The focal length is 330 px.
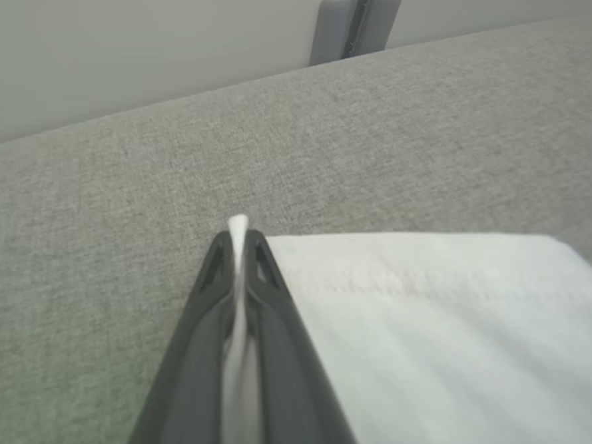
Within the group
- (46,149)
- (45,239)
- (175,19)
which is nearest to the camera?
(45,239)

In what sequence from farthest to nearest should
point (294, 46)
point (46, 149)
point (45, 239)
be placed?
point (294, 46) > point (46, 149) > point (45, 239)

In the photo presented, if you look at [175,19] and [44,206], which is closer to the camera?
[44,206]

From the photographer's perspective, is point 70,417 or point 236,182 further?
point 236,182

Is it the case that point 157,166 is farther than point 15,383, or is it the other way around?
point 157,166

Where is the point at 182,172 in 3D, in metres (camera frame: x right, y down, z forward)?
(-0.042, -0.018, 0.116)

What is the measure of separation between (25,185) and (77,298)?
2.25 inches

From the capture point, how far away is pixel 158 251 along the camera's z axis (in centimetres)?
9.8

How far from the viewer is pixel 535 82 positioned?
0.505 ft

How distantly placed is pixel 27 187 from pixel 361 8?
43.5 cm

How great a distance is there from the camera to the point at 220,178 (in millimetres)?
116

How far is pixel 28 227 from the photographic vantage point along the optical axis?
0.10 m

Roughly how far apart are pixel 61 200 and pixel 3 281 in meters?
0.03

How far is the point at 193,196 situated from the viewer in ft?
0.36

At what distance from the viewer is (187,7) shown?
12.55 inches

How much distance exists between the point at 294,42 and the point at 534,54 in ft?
0.94

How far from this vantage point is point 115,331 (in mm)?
85

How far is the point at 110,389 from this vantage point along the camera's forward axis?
0.256 feet

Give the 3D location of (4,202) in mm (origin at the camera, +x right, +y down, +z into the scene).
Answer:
(-108, -7, 105)

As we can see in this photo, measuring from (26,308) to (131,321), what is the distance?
35 mm

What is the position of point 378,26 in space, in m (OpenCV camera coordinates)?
(0.104, -0.249, 0.425)

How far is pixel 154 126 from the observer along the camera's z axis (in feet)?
0.42

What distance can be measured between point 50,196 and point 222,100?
81 mm
